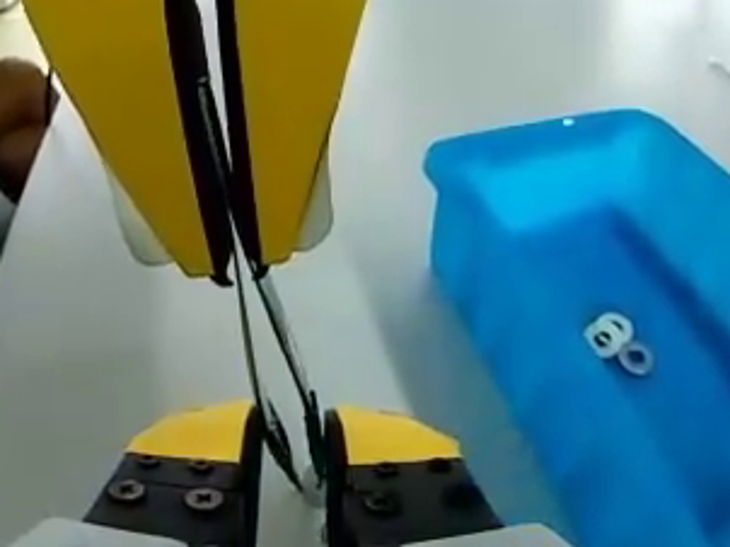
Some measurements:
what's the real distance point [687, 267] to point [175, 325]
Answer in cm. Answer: 21.3cm
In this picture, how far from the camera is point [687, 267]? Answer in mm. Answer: 194mm
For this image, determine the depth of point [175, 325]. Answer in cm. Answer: 18.2cm
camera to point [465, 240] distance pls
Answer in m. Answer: 0.167m
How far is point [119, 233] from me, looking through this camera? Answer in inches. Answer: 8.4in
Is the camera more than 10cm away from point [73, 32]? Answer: Nope
